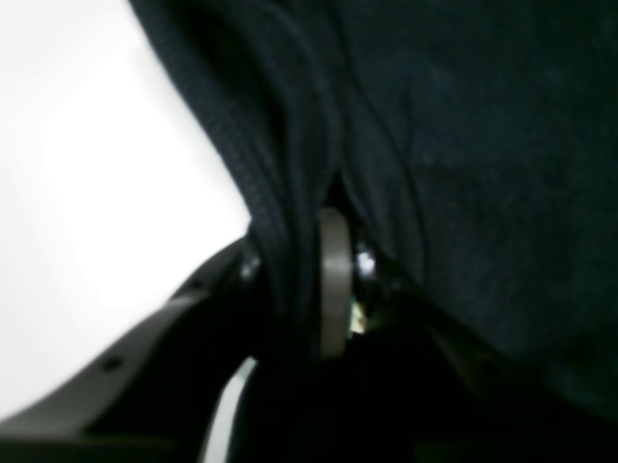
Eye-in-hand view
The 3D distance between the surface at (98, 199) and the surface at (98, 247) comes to 2.3 cm.
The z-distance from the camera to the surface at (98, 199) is 15.6 cm.
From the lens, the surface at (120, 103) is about 14.5 cm away.
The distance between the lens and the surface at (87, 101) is 14.6 cm.
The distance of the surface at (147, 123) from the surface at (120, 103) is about 1.4 cm.
